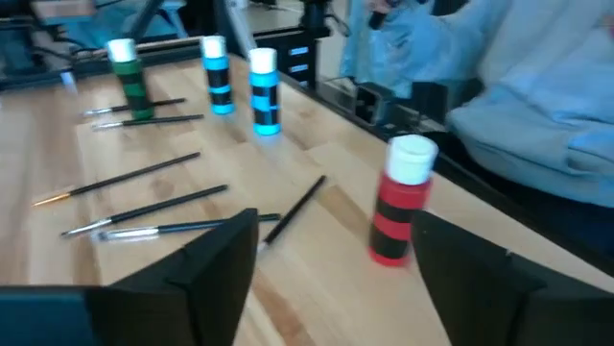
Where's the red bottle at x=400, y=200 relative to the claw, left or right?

Right.

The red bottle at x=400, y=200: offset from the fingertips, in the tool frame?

Right 4.8 cm / down 2.7 cm / forward 8.4 cm.

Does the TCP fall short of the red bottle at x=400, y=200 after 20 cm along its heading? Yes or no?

No.

